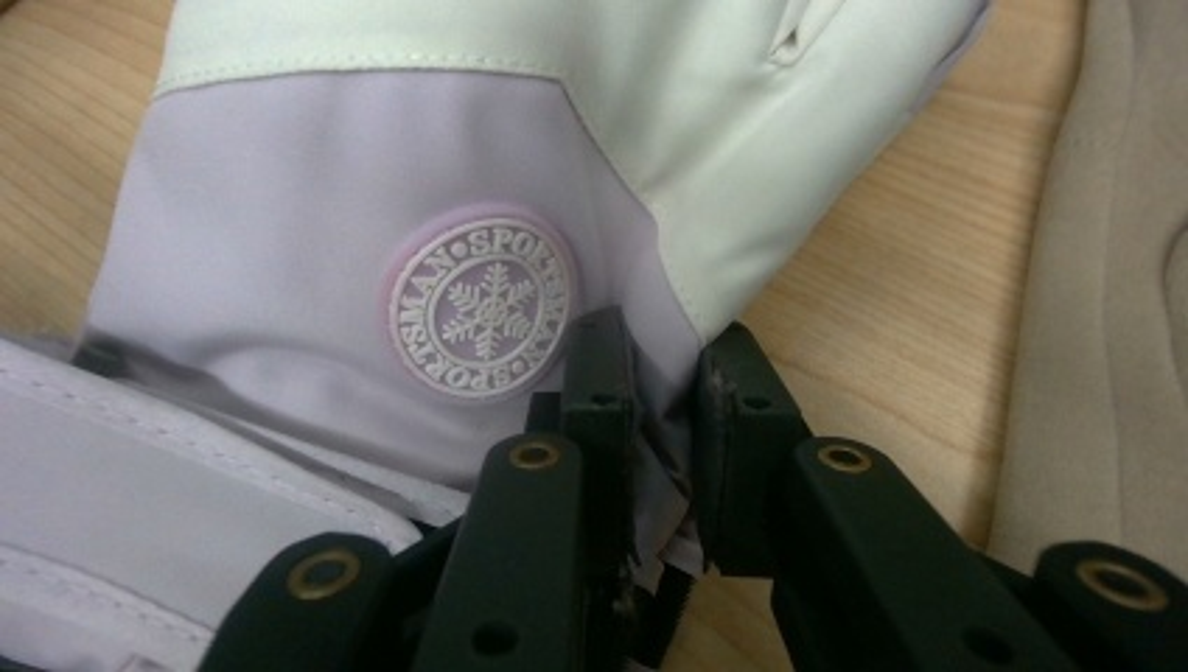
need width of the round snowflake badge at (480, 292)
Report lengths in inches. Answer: 1.0
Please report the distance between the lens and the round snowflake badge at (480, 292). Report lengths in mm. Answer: 87
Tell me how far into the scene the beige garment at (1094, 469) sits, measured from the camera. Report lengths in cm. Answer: 11.3
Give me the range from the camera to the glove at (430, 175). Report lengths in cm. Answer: 8.1
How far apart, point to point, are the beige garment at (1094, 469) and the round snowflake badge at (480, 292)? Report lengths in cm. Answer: 11.7
